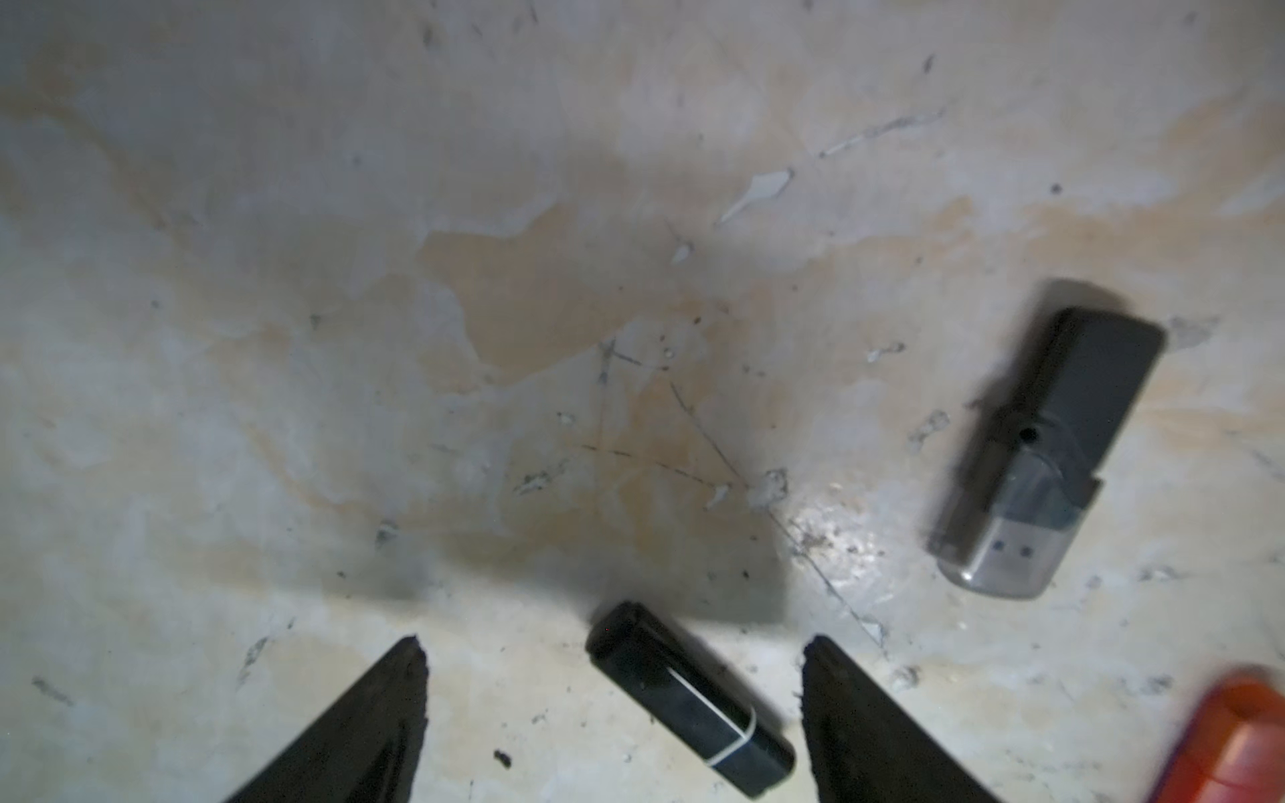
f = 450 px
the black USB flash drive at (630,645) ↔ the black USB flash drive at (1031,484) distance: 3 inches
